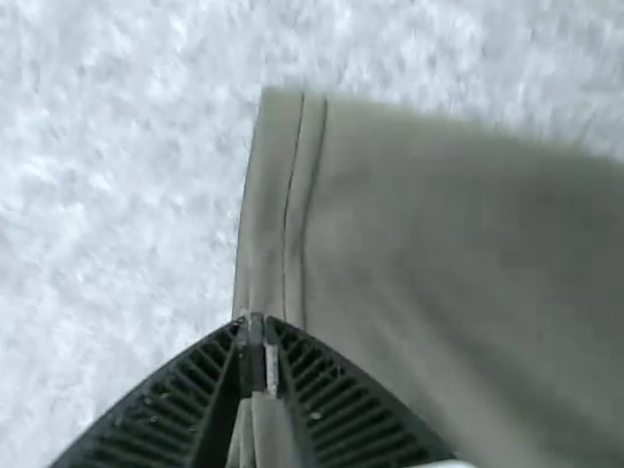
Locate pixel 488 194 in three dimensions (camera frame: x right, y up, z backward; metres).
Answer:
(0.050, 0.011, -0.151)

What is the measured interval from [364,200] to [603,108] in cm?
7.1

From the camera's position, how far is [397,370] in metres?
0.16

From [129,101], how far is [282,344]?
0.283 feet

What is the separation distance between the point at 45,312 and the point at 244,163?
0.08 m

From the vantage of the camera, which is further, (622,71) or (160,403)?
(622,71)

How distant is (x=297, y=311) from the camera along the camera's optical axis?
15.5 centimetres

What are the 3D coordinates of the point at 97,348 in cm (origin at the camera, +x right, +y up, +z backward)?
(-6.9, -3.7, -16.3)

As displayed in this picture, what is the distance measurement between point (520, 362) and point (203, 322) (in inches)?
3.76

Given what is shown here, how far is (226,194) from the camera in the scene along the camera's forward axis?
6.14 inches

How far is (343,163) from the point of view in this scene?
150mm

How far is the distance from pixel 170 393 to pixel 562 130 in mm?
128

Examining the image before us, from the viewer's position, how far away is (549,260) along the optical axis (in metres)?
0.15

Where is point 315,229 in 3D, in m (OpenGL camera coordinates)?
(0.001, 0.001, -0.153)

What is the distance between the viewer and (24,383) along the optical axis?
16.5 centimetres

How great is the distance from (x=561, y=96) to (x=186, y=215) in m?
0.11

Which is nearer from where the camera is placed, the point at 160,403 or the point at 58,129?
the point at 160,403

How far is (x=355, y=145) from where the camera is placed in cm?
14.9

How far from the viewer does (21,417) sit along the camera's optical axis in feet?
0.55

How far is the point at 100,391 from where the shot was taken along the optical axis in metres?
0.17

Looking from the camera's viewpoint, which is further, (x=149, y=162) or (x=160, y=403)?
(x=149, y=162)
